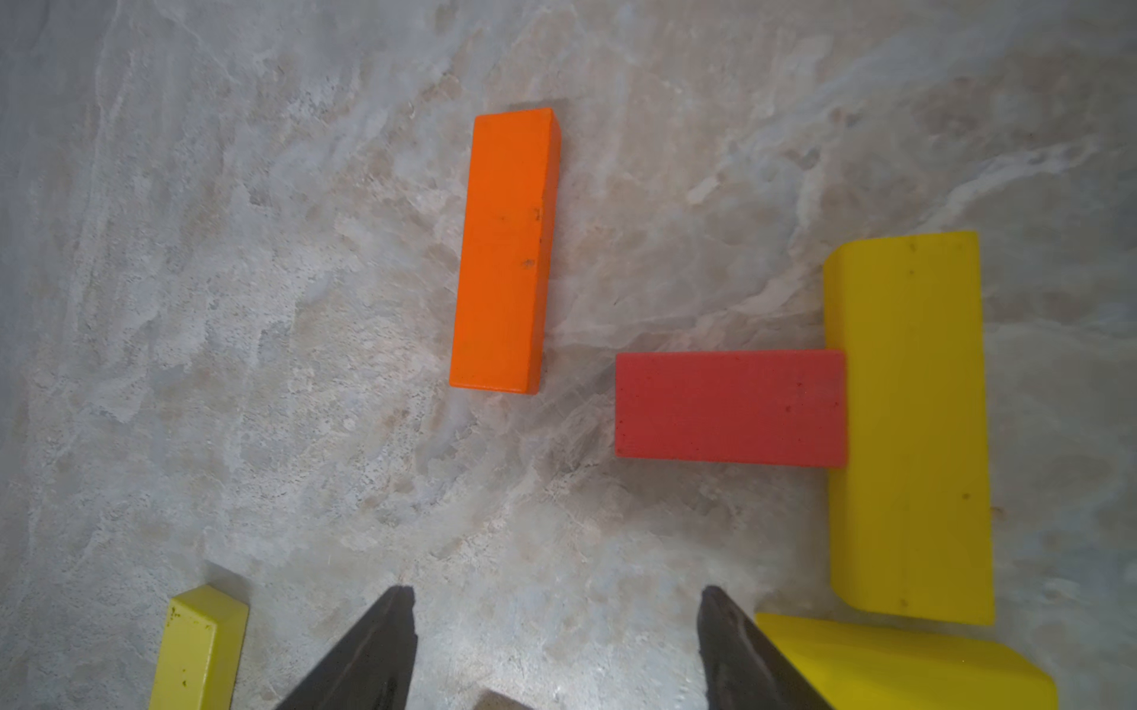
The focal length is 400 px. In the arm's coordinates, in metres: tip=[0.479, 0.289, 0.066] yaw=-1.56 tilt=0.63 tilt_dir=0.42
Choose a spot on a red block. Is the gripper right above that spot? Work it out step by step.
Red block: pixel (755, 405)
Where the gripper would land: (589, 549)
Error right in the image ≈ 0.051 m
Error up in the image ≈ 0.045 m
Image right, in the arm's axes = (cos(yaw), sin(yaw)) = (cos(-1.56), sin(-1.56)) = (0.011, -1.000)
Image up, in the arm's axes = (-sin(yaw), cos(yaw)) = (1.000, 0.011)
Move = error right × image right + error up × image up = 0.051 × (0.011, -1.000) + 0.045 × (1.000, 0.011) = (0.046, -0.051) m
Goal = tip + move = (0.479, 0.289) + (0.046, -0.051) = (0.525, 0.238) m
Distance to move = √(0.046² + (-0.051)²) = 0.069 m
Lined up (within 0.02 m)? 0.069 ≥ 0.02, so no
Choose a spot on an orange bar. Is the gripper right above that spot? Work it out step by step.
Orange bar: pixel (515, 156)
Where the gripper would land: (589, 549)
Error right in the image ≈ -0.023 m
Error up in the image ≈ 0.127 m
Image right, in the arm's axes = (cos(yaw), sin(yaw)) = (cos(-1.56), sin(-1.56)) = (0.011, -1.000)
Image up, in the arm's axes = (-sin(yaw), cos(yaw)) = (1.000, 0.011)
Move = error right × image right + error up × image up = -0.023 × (0.011, -1.000) + 0.127 × (1.000, 0.011) = (0.127, 0.024) m
Goal = tip + move = (0.479, 0.289) + (0.127, 0.024) = (0.606, 0.313) m
Distance to move = √(0.127² + 0.024²) = 0.129 m
Lined up (within 0.02 m)? 0.129 ≥ 0.02, so no
